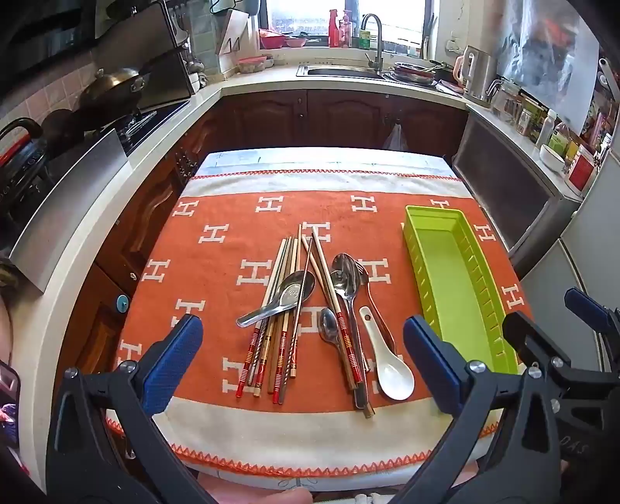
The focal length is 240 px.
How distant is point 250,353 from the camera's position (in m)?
0.26

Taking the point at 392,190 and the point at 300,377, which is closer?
the point at 300,377

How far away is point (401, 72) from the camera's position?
88.4cm

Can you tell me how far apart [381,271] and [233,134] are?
918 millimetres

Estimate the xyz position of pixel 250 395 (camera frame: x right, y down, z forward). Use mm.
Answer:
(-61, 175, 230)

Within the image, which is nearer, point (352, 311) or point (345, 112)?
point (352, 311)

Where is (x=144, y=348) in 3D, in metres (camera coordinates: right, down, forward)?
(-0.224, 0.148, 0.257)

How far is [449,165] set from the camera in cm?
103.5

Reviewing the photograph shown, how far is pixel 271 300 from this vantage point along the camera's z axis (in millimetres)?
310

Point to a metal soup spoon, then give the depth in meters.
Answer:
[286, 294], 0.304 meters

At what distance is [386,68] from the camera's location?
1.08m

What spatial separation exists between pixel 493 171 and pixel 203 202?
3.288ft

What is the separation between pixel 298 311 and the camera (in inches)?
11.29

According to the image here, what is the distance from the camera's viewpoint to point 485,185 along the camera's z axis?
0.75 m

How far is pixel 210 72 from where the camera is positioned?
0.85 meters

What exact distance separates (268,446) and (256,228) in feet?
1.07

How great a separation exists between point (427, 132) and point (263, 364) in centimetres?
112.1
